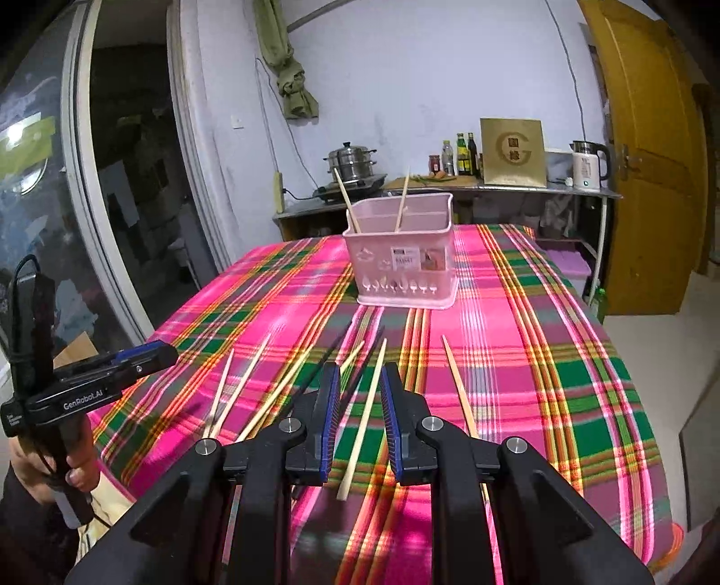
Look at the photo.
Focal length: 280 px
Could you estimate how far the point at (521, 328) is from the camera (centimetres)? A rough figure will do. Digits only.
29

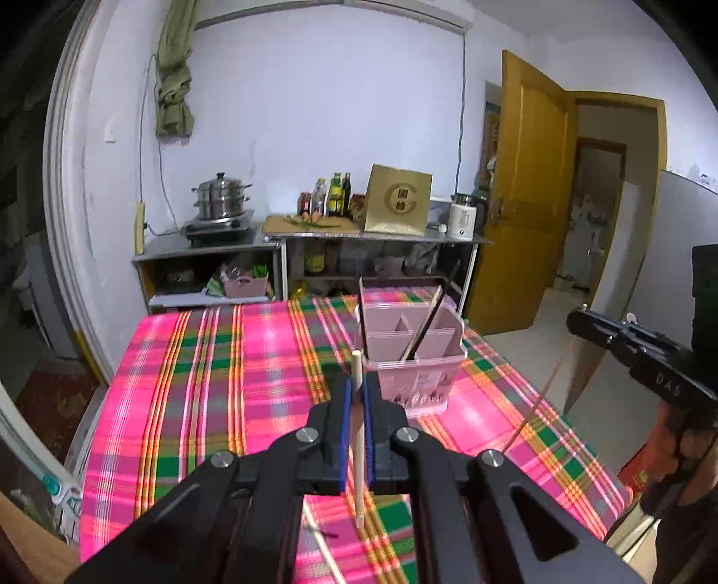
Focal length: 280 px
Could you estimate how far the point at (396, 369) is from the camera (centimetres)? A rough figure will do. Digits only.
33

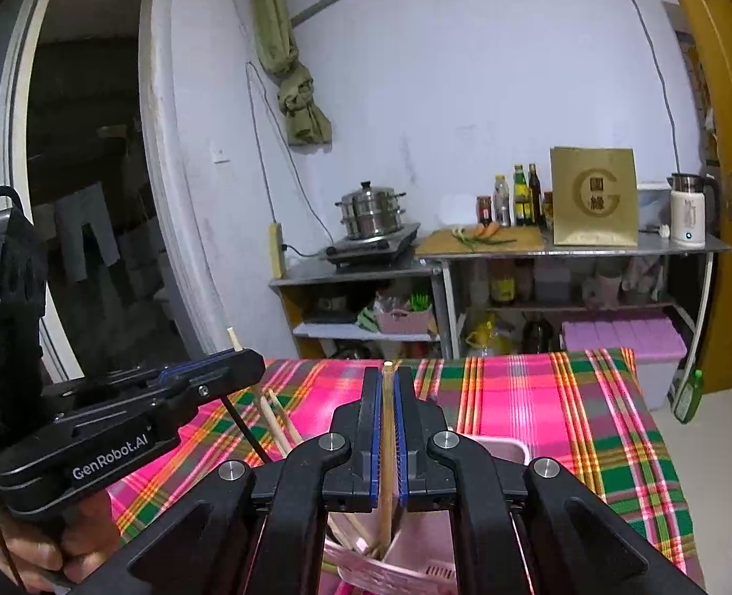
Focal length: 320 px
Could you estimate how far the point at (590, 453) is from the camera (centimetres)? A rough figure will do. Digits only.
26

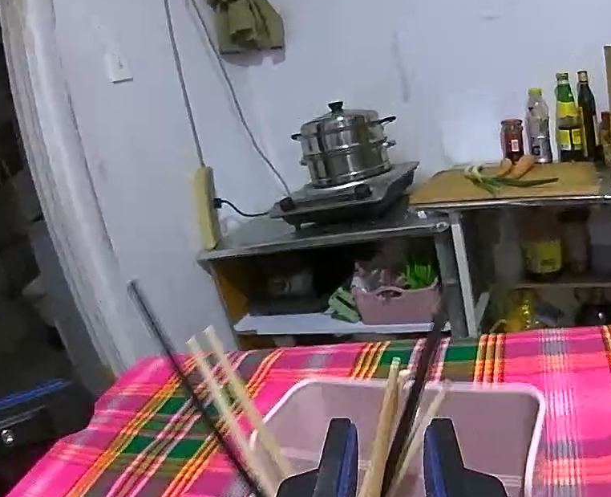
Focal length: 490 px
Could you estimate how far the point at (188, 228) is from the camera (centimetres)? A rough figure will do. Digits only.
140

